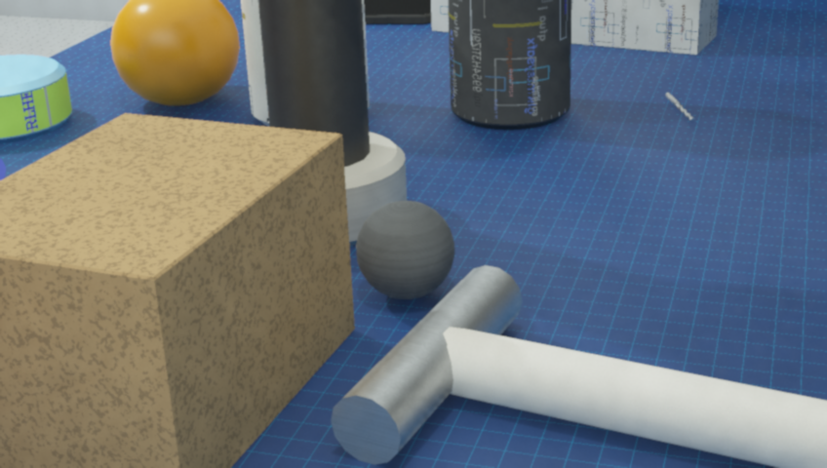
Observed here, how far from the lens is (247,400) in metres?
0.428

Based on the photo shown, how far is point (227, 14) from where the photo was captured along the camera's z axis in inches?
31.17

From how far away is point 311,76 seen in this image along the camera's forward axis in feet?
1.865

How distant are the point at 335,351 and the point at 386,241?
0.169ft

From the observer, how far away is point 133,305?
37.1 centimetres

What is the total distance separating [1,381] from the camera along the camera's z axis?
1.330ft

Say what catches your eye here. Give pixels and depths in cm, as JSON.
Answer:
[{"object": "ball", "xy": [405, 250], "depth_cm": 51.1}]

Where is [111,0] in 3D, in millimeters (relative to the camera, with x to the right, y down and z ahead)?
(-958, -742, 3901)

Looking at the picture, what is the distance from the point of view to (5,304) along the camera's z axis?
1.282 feet

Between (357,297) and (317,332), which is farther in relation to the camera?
(357,297)

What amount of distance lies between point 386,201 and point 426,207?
0.068 m

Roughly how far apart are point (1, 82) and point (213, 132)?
0.317m

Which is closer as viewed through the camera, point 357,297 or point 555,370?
point 555,370

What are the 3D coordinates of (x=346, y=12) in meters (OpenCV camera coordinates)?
(-0.031, -0.102, 0.565)

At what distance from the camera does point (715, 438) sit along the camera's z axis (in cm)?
40.8

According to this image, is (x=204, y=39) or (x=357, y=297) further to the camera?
(x=204, y=39)

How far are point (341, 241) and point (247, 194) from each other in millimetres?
75

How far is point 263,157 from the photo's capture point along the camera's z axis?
1.494 feet
